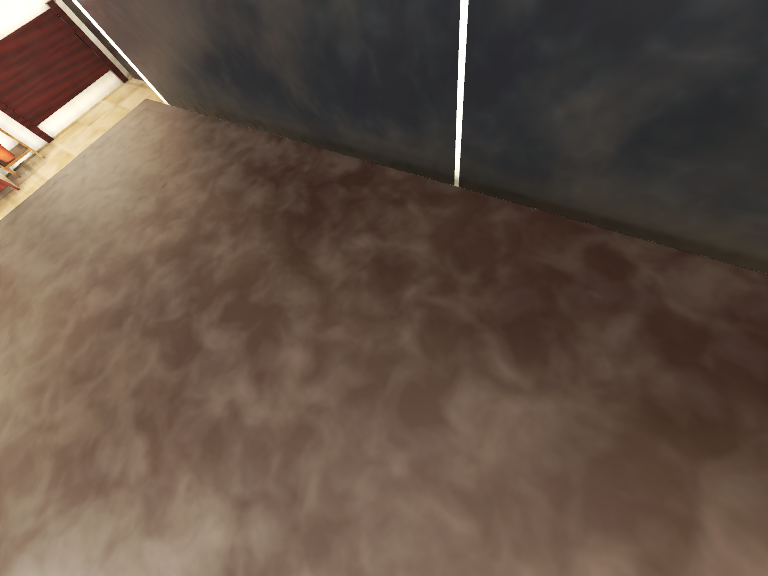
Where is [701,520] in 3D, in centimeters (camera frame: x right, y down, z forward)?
(20.3, 14.9, 17.3)

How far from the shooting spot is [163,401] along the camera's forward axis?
0.288m

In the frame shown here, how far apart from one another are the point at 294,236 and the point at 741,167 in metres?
0.406

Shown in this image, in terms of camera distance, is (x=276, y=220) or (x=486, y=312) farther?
(x=276, y=220)

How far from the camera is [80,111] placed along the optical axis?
2605 millimetres

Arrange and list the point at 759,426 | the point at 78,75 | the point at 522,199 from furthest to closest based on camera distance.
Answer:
the point at 78,75, the point at 522,199, the point at 759,426

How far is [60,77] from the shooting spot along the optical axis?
2402mm

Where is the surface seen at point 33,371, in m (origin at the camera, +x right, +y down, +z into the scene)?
(-0.445, 0.106, 0.344)

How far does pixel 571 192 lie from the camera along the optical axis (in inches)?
11.20

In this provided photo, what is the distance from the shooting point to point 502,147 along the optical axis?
0.931ft

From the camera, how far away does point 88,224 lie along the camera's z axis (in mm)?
456

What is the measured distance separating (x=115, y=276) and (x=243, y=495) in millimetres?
362

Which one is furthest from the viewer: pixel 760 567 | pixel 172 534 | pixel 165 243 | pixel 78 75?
pixel 78 75

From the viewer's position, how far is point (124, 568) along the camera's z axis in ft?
0.752

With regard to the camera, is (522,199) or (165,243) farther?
(165,243)

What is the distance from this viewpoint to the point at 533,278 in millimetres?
261

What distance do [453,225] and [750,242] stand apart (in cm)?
25.1

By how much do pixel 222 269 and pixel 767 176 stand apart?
0.512 metres

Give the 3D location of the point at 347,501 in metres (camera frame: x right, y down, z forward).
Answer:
(-0.029, 0.171, 0.217)

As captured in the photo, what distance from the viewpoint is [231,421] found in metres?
0.264

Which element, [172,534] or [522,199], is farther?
[522,199]

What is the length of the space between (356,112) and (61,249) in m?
0.527

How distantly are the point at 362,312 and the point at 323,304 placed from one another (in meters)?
0.047
